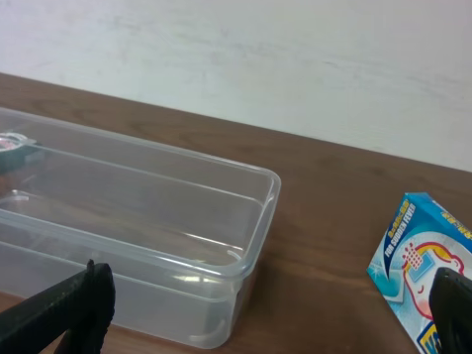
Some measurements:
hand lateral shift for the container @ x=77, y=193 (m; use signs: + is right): -0.204
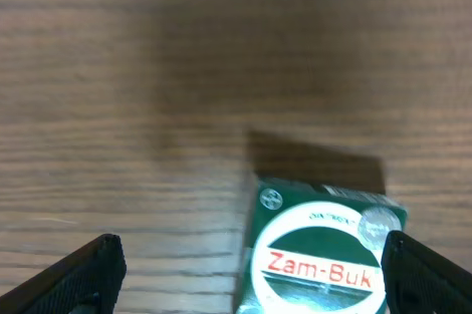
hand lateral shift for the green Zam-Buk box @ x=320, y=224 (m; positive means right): +0.031
